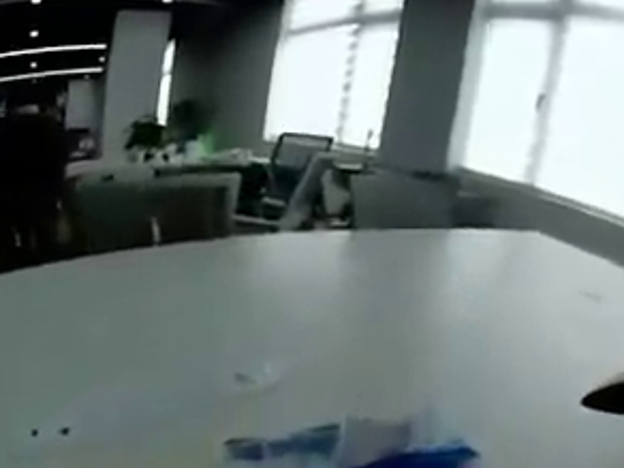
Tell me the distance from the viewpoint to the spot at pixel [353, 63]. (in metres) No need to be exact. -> 3.51 metres
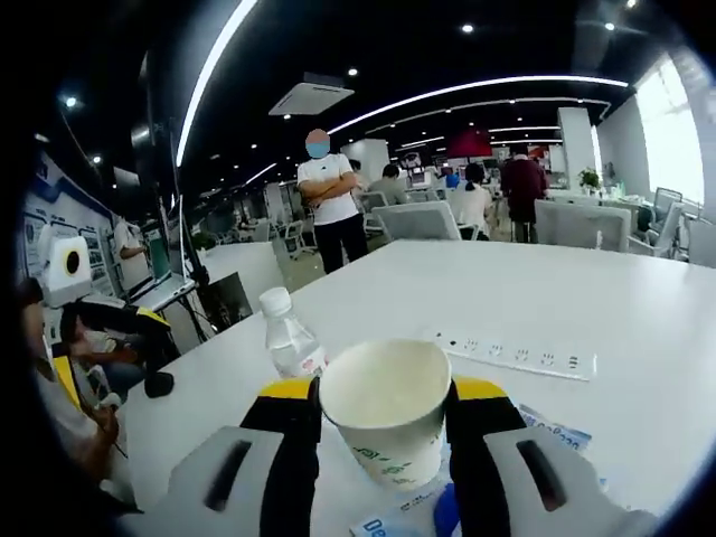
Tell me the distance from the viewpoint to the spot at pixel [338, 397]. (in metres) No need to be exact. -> 0.09 metres
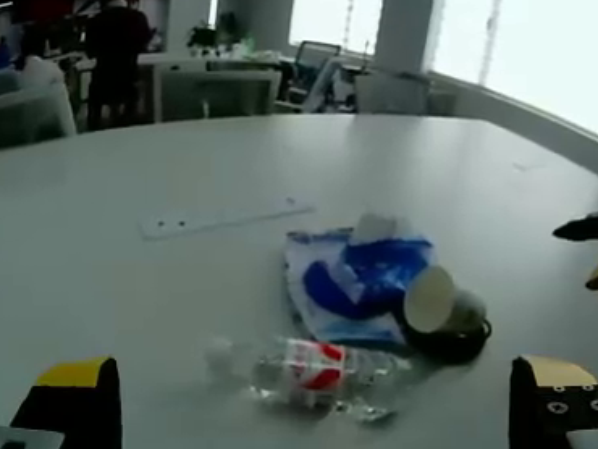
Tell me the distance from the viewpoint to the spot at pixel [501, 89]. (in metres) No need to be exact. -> 1.98 metres
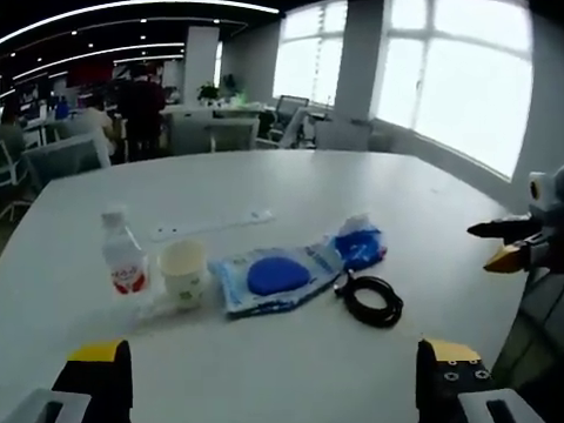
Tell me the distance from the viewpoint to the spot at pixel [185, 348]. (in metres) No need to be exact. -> 0.28 metres
